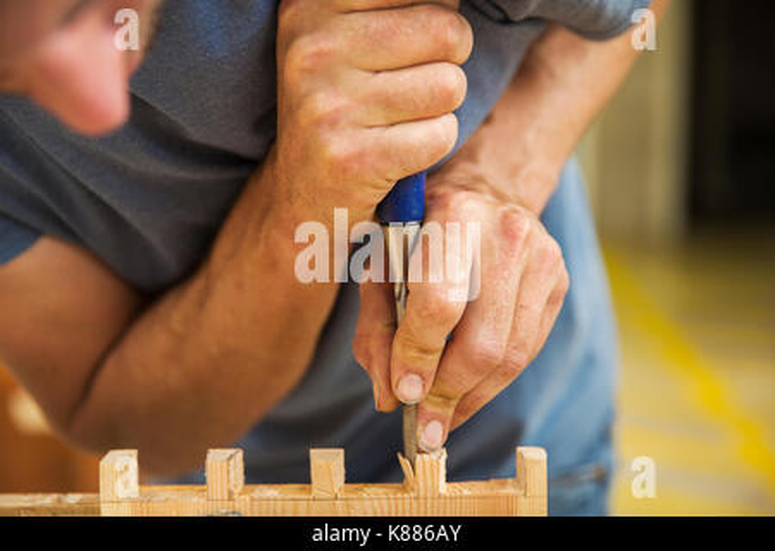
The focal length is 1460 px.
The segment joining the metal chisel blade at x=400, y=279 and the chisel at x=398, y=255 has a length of 1.0cm.
